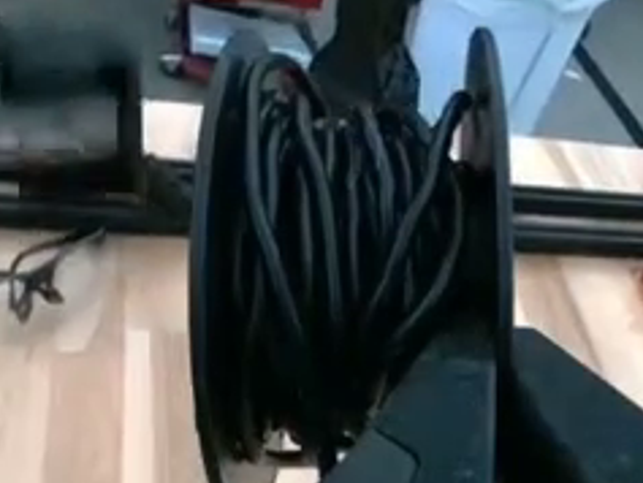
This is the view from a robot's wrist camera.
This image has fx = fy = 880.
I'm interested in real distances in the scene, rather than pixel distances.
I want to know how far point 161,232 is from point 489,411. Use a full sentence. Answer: The straight-line distance between point 161,232 and point 489,411 is 62.8 cm.
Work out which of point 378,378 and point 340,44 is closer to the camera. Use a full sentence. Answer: Looking at point 378,378 and point 340,44, what sits nearer the lens is point 378,378.
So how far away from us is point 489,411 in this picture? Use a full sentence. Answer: The depth of point 489,411 is 7.9 cm.
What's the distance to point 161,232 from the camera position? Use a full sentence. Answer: The picture puts point 161,232 at a depth of 69.2 cm.
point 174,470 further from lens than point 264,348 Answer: Yes.
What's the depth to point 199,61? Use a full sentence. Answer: From the viewpoint of this photo, point 199,61 is 223.6 cm away.
